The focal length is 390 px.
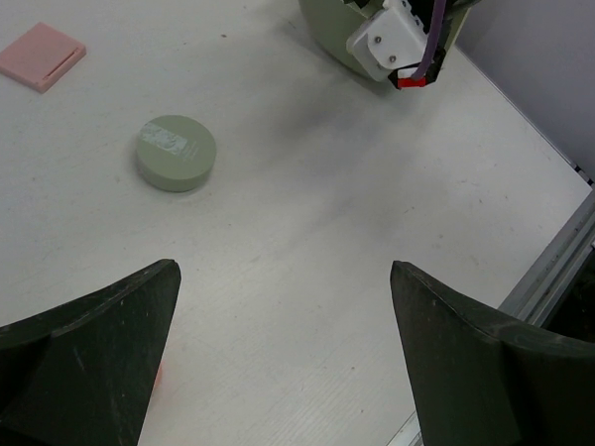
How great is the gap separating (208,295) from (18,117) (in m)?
0.252

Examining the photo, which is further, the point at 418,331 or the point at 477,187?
the point at 477,187

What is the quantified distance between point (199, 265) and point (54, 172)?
0.524 feet

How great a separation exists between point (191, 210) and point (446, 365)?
1.078 ft

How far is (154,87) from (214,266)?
22.0 cm

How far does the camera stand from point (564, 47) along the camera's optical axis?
2.034 feet

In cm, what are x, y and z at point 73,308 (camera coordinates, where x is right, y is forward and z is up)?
(-5.5, 9.4, -2.1)

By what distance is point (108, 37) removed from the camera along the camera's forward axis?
0.445 m

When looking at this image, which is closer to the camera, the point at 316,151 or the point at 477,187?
the point at 316,151

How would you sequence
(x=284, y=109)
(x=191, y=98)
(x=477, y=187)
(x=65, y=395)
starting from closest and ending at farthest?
(x=65, y=395) → (x=191, y=98) → (x=284, y=109) → (x=477, y=187)

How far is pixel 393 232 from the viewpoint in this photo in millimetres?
456

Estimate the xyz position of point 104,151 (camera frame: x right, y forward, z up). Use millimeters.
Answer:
(-191, 384, 71)

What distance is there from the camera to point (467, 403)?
0.082 metres

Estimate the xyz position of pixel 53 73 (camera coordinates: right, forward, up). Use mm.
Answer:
(-249, 392, 152)

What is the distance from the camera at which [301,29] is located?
0.564 meters

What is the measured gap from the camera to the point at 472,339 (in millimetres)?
79

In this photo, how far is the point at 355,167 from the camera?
0.481 meters

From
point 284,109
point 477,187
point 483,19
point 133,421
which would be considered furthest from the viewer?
point 483,19

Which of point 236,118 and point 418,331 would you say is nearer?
point 418,331

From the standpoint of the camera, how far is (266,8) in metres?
0.558

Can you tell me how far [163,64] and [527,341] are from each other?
1.570 ft

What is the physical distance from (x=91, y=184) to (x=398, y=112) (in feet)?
1.324

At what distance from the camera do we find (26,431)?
0.229ft
